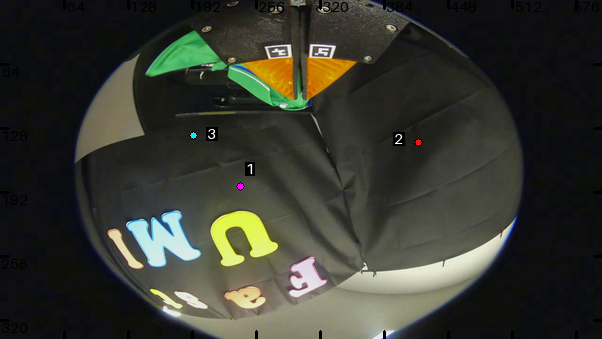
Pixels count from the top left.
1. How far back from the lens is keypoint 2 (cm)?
54.7 cm
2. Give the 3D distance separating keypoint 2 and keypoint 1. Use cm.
92.4 cm
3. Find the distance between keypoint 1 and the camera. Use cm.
75.6 cm
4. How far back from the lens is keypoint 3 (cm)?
70.3 cm
